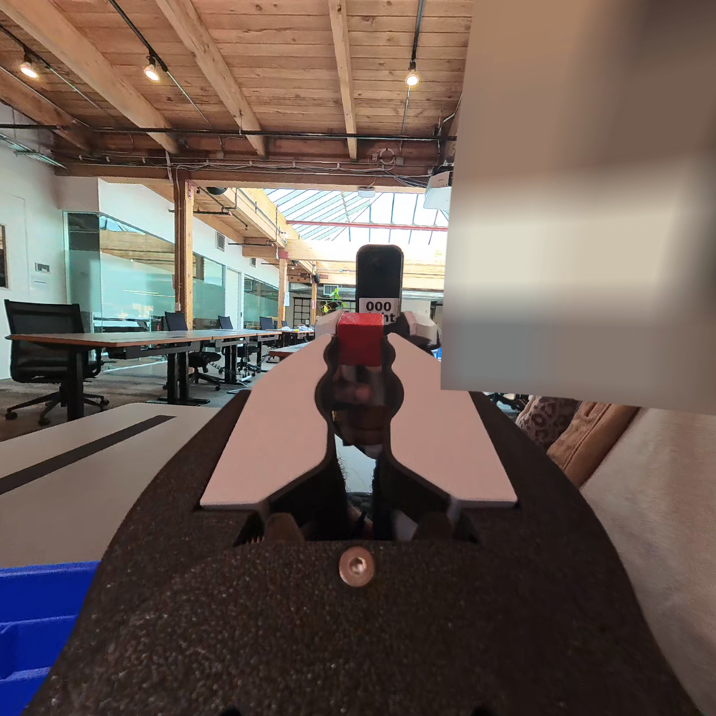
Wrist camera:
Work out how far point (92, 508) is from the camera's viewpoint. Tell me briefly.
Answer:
The range from the camera to point (92, 508) is 0.37 meters.
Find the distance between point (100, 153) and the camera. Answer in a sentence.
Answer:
From the look of it, point (100, 153) is 4.15 meters from the camera.
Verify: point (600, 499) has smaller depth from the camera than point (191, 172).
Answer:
yes
